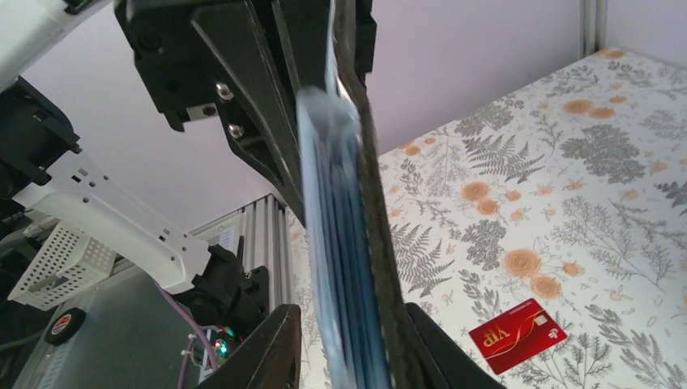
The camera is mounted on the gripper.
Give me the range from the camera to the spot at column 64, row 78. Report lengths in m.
Around 0.579 m.
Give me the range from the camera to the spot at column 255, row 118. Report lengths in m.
Around 0.113 m.
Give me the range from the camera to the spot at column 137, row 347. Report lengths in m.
Around 0.616 m.
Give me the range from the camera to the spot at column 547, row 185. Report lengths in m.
Around 0.499 m.
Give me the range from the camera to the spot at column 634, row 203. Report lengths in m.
Around 0.426 m.
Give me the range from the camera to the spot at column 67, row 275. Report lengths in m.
Around 0.798 m.
